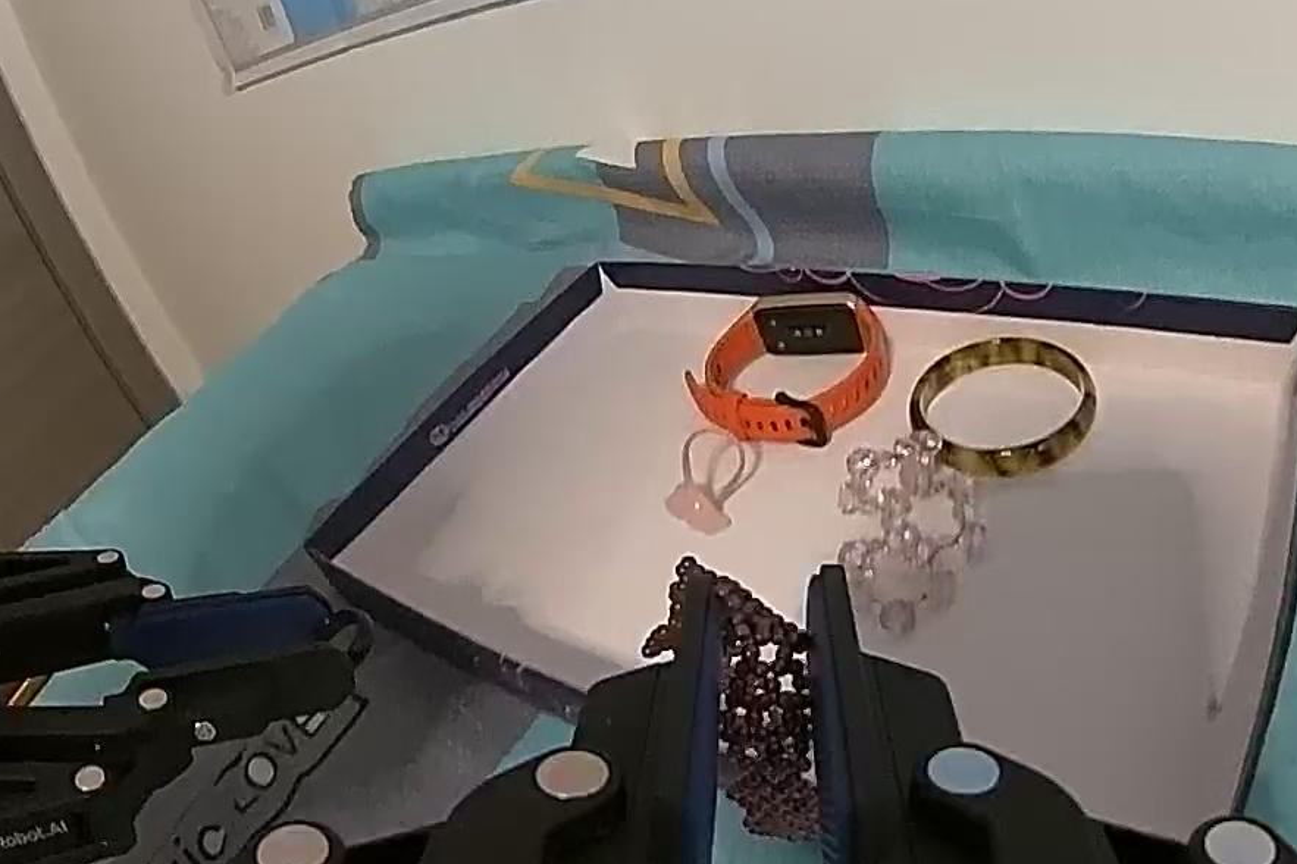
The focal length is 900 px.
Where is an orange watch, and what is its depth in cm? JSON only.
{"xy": [813, 322], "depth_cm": 33.6}
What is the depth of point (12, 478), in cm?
107.3
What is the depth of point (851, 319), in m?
0.330
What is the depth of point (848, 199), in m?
0.404
